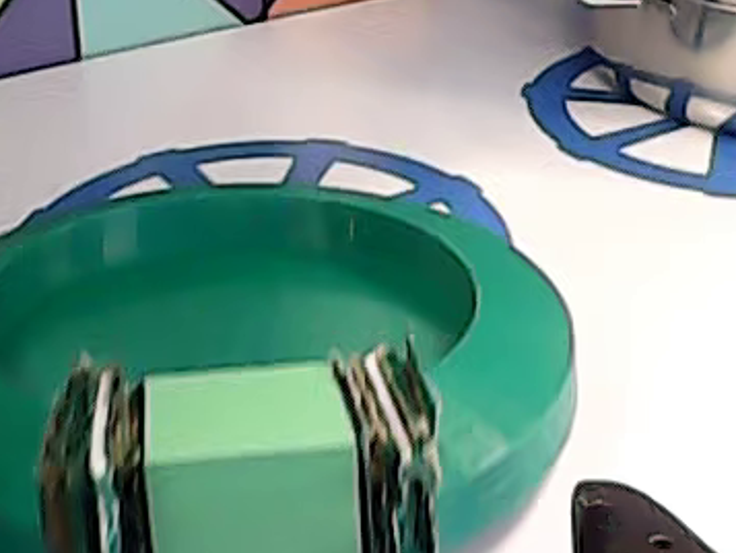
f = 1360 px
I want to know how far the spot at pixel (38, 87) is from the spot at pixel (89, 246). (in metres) Close to 0.14 metres.
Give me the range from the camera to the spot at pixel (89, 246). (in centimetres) It's 27 centimetres away.
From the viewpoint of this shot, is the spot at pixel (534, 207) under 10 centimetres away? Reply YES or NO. NO.
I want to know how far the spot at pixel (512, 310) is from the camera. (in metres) Approximately 0.23 metres.
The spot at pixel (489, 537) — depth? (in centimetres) 20 centimetres from the camera.
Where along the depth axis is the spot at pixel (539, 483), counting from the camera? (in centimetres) It's 21 centimetres away.
